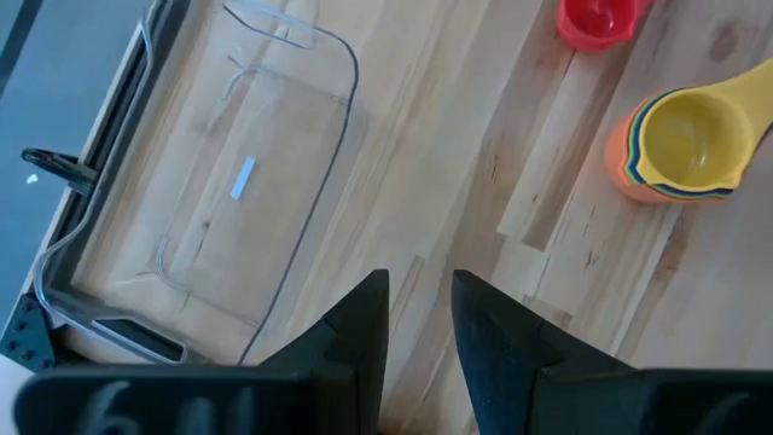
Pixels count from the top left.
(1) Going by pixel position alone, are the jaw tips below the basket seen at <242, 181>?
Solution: yes
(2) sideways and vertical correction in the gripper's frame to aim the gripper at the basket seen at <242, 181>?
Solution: 6.0 in to the left / 1.5 in down
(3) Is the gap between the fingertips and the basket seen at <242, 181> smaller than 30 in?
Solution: yes
